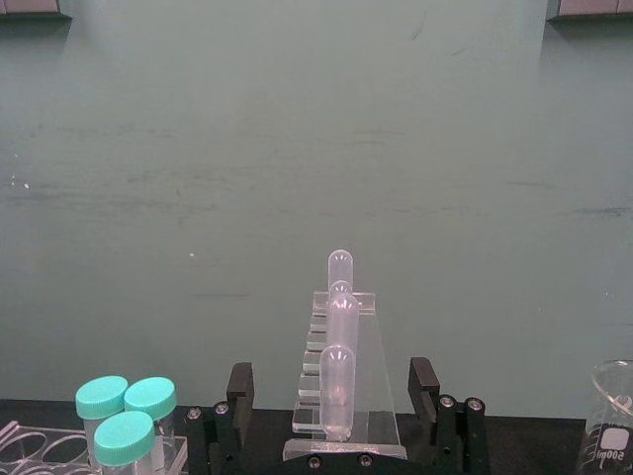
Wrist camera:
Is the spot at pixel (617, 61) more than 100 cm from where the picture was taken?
no
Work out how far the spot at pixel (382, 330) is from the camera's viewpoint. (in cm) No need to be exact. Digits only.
79
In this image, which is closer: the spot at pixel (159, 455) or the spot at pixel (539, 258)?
spot at pixel (159, 455)
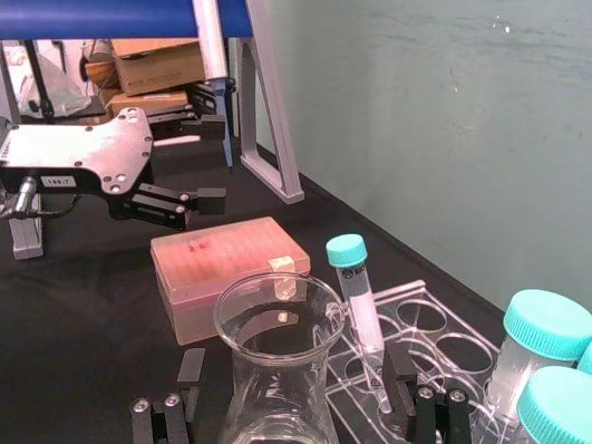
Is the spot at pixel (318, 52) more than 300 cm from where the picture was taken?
no
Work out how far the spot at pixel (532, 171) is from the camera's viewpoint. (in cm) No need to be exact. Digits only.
73
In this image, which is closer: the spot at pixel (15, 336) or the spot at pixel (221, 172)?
spot at pixel (15, 336)
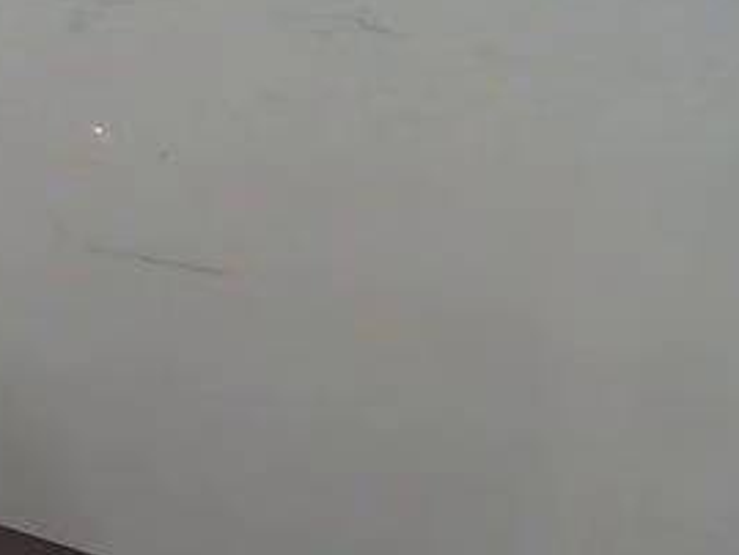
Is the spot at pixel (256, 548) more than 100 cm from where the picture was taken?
no
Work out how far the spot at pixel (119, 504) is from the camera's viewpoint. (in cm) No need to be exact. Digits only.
87
